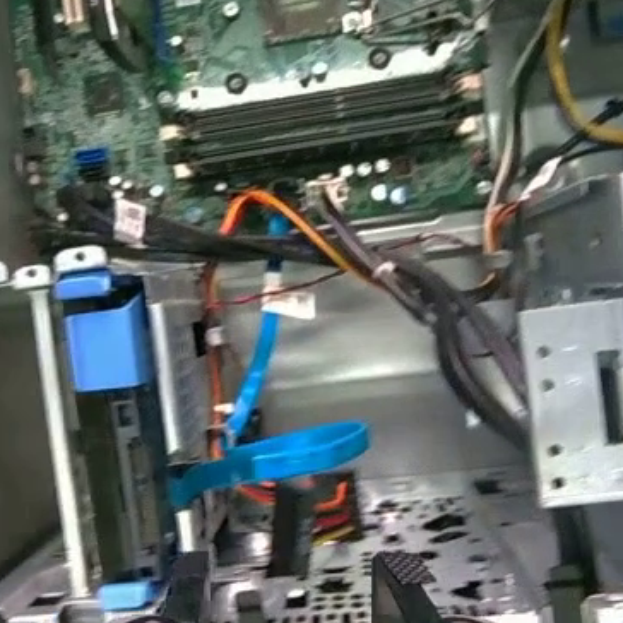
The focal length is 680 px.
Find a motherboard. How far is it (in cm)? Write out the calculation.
Position in the image: (214, 48)
Edges: (17, 64), (483, 64)
Span in the image = 483 - 17 = 466 px
Real span ≈ 25.0 cm
Depth = focal length * real span / span in the image = 680 * 25.0 / 466 = 36.5 cm
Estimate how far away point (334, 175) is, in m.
0.352
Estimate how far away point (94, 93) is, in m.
0.369
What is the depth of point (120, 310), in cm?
22.8
